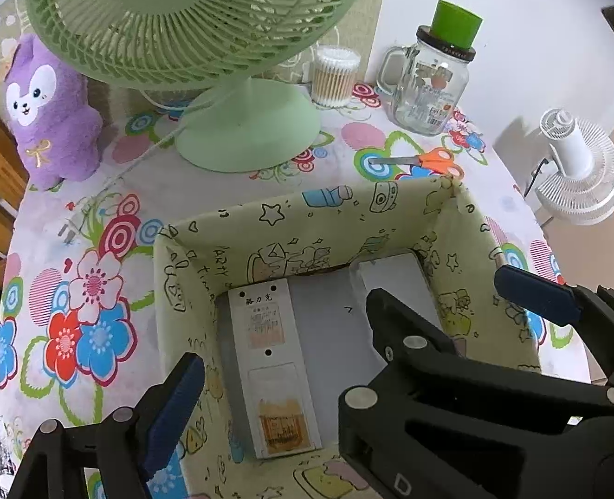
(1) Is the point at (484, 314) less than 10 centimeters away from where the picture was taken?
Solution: no
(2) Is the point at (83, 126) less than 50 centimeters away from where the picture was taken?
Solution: yes
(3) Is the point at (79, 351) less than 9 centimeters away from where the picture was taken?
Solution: no
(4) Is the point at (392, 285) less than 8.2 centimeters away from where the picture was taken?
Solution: no
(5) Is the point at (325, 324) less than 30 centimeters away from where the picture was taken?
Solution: yes
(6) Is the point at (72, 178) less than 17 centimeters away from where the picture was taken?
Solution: no
